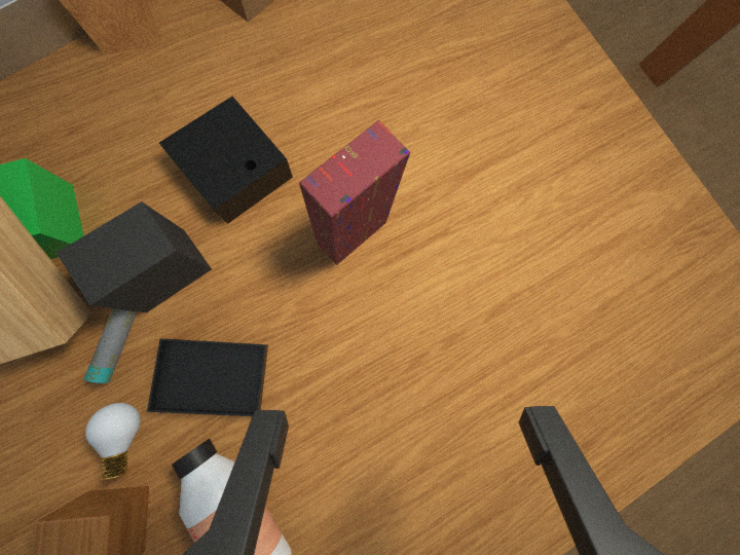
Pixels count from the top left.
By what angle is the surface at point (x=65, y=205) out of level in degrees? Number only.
90

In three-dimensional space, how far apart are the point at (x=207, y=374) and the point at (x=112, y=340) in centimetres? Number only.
8.3

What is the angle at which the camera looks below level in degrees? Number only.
79

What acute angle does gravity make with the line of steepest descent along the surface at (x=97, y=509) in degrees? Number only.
0

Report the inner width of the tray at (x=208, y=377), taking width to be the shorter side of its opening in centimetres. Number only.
5.9

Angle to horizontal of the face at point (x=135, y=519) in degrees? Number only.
90

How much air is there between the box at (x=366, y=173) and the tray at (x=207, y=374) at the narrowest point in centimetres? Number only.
10.0

